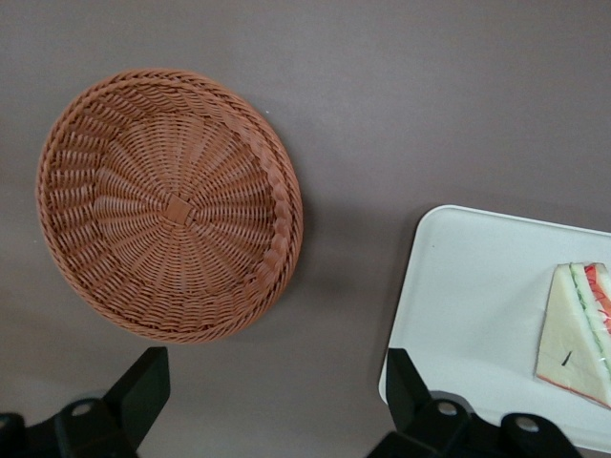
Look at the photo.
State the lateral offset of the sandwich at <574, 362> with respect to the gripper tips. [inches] 11.2 inches to the right, approximately.
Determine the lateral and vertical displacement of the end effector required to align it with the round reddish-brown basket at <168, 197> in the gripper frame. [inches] Shift 5.8 inches to the left and 1.9 inches up.
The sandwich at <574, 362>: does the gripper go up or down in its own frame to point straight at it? To aim directly at the sandwich at <574, 362>, the end effector must shift, in its own frame, down.
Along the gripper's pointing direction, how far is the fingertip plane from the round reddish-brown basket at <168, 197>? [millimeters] 276 millimeters.
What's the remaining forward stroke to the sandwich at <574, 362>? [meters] Approx. 0.194 meters.
